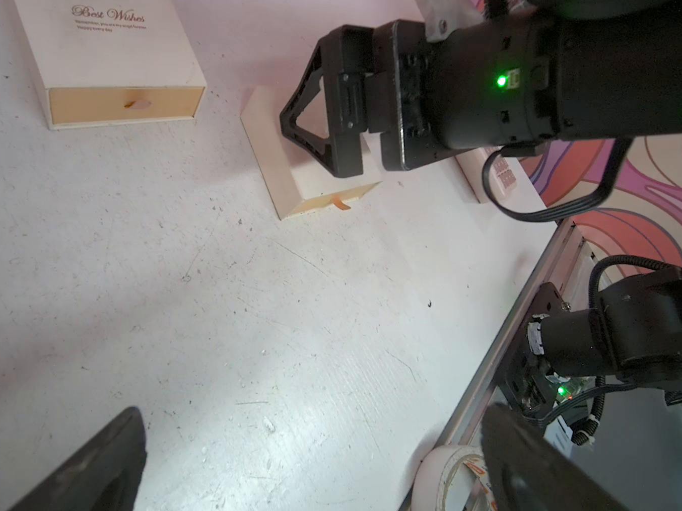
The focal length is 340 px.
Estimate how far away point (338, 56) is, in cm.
16.9
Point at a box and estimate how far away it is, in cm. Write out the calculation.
Location: (113, 66)
Edge pixels: (30, 49), (173, 6)
Size in pixels = sqrt((173 - 30)^2 + (49 - 6)^2) = 149 px
Actual size: about 9.5 cm
Distance = focal length * actual size / size in pixels = 340 * 9.5 / 149 = 21.7 cm
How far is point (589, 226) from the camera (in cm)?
58.2
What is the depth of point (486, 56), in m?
0.156
